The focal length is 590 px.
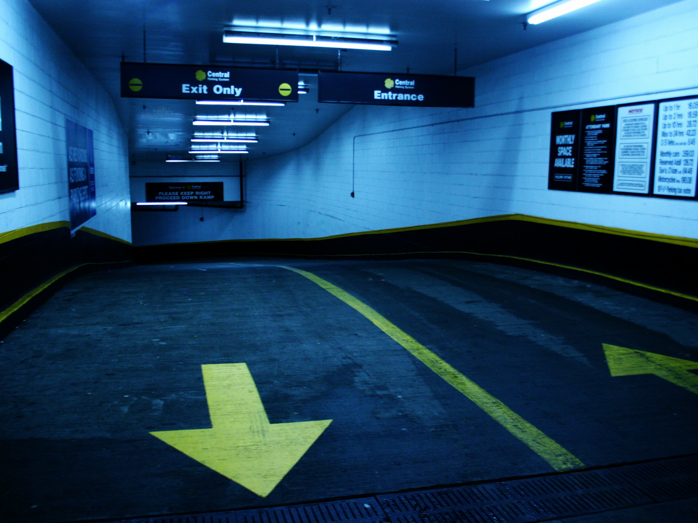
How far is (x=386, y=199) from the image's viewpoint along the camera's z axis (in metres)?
14.4

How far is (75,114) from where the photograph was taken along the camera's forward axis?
10.0 metres

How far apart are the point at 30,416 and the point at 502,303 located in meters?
4.86

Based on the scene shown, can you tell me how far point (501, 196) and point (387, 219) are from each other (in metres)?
4.78

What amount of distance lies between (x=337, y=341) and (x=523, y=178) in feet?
18.0

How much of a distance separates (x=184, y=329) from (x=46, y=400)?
5.71ft

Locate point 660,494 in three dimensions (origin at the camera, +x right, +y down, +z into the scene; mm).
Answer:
(1526, 1145, 2879)

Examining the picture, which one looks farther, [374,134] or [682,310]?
[374,134]

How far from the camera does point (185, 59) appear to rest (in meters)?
10.5

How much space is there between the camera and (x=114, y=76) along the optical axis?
477 inches

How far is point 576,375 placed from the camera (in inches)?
174

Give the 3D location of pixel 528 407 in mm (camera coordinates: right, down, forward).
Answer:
(1177, 962, 3857)

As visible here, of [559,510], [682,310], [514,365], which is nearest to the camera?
[559,510]

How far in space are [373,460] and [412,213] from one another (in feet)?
33.4

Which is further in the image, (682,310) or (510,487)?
(682,310)

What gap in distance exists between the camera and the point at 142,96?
27.6 feet

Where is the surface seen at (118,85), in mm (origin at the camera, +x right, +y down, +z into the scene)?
(-5077, -3883, 12953)

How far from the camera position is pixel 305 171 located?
22406 mm

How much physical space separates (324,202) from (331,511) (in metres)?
17.5

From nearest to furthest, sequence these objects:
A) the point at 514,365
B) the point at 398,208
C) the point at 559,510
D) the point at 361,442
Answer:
the point at 559,510 < the point at 361,442 < the point at 514,365 < the point at 398,208

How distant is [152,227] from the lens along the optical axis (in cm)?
3247

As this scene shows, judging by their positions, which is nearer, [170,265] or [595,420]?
[595,420]

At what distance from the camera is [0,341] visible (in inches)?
196
